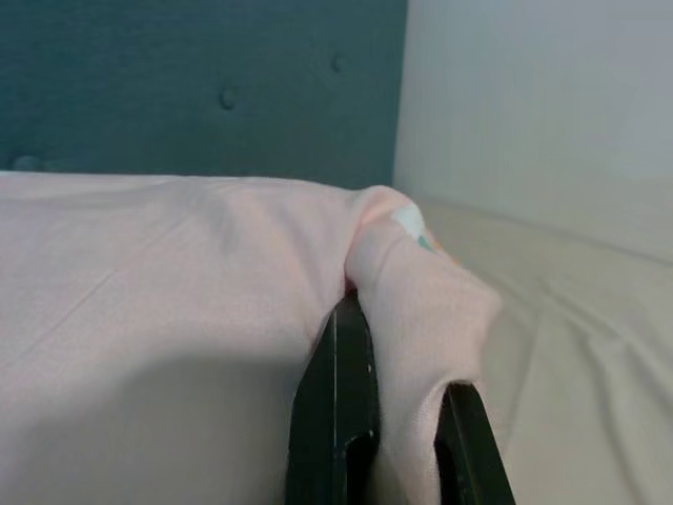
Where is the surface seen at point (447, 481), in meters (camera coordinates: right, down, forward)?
(0.017, 0.033, 0.060)

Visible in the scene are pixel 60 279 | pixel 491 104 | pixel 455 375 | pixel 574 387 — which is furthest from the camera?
pixel 491 104

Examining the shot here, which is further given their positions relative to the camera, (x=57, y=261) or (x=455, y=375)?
(x=57, y=261)

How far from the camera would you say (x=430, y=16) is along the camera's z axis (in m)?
0.777

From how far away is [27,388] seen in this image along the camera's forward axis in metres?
0.078

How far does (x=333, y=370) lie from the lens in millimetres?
73

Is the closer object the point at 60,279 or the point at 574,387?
the point at 60,279

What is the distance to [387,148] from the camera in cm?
86.2

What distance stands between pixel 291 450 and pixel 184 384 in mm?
31

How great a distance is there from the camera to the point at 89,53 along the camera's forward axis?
1.143 ft

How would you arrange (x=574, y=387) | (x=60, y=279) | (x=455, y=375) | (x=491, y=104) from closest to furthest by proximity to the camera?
(x=455, y=375) → (x=60, y=279) → (x=574, y=387) → (x=491, y=104)

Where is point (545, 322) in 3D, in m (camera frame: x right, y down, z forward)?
(0.317, 0.110, 0.628)

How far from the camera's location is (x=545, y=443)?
47.6 centimetres

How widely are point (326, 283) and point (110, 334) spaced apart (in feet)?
0.156

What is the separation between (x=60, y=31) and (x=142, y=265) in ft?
1.061

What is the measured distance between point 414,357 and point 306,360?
0.086 feet

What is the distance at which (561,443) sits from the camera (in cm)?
47.5

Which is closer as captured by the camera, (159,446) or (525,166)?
(159,446)

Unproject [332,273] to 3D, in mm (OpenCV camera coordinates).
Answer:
(0, 6, 104)

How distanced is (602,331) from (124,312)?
680 mm

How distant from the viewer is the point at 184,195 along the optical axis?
0.418 feet

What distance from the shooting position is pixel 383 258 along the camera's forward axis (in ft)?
0.328

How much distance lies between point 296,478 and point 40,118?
38.3 cm
